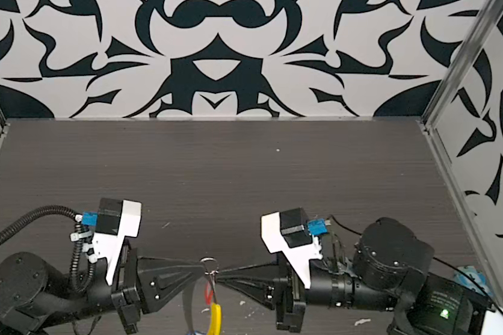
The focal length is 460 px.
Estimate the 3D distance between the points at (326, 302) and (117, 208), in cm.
25.5
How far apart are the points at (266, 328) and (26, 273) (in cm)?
55.9
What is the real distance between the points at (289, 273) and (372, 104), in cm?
85.8
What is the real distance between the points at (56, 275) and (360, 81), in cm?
97.1
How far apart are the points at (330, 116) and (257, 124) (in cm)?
20.5
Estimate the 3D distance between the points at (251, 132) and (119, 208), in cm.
79.1
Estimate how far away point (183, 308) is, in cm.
62.6
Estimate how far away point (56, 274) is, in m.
0.49
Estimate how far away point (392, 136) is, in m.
1.23
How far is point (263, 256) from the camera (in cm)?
53.2
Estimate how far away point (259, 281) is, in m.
0.52
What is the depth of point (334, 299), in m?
0.51
